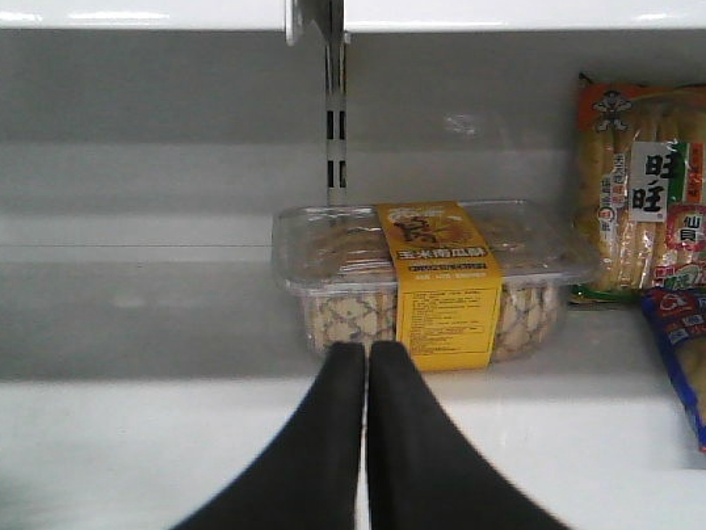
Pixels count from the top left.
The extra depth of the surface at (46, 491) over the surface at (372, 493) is 295 millimeters.
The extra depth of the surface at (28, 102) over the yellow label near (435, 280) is 171 millimeters.
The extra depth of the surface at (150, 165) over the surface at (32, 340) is 93 millimeters.
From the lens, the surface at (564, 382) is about 484 millimeters away.
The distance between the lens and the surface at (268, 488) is 73 millimeters.
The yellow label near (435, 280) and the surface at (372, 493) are 343 millimeters apart.
